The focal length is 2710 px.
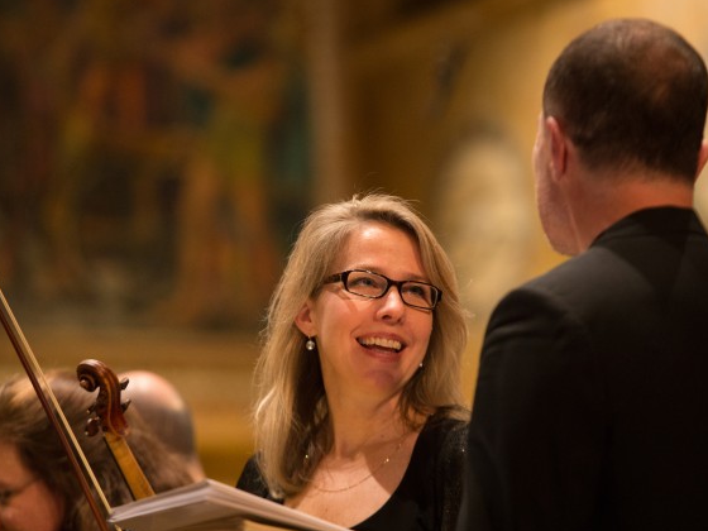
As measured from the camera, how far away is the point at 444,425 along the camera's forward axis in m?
6.01

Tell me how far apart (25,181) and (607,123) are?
18791 mm

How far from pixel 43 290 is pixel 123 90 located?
2.31m

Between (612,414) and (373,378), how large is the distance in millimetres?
1924

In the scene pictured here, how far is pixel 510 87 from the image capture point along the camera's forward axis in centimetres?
2290

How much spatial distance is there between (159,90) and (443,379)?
18628mm

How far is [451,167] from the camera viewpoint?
24.2 m

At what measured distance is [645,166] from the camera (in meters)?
4.61

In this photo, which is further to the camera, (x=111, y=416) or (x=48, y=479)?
(x=48, y=479)

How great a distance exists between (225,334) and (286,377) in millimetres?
18207

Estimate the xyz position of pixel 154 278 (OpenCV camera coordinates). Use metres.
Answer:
(-1.78, 0.12, 24.27)

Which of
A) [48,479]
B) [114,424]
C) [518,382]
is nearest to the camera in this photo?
[518,382]

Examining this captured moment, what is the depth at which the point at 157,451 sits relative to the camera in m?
7.38

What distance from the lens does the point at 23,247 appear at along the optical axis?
22.9 metres

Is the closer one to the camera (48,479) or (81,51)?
(48,479)

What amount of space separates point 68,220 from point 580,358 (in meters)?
19.4

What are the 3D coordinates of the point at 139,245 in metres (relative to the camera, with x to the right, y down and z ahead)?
(-1.91, -0.17, 24.14)

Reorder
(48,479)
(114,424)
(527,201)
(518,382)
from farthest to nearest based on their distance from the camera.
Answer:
(527,201)
(48,479)
(114,424)
(518,382)

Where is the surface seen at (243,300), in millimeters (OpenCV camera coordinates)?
(-1031, 324, 25255)

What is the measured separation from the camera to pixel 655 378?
434cm

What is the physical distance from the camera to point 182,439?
864 cm

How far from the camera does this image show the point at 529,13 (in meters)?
22.4
